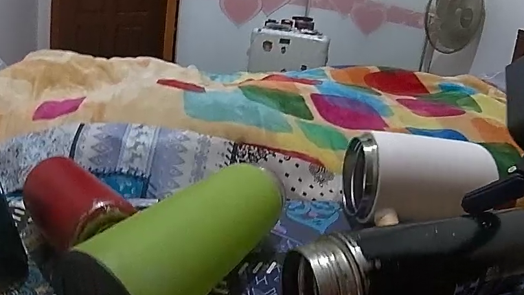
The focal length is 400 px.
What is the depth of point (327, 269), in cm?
18.8
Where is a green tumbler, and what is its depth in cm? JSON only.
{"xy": [149, 268], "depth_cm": 17.6}
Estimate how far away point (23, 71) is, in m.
0.67
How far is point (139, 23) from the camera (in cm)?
237.3
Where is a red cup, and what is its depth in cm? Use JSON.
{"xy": [70, 203], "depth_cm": 22.7}
